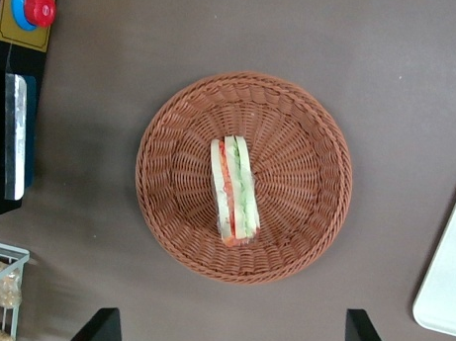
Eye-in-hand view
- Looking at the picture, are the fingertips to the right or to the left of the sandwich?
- right
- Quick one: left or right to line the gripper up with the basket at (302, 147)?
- right
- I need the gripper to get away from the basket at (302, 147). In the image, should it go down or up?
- down
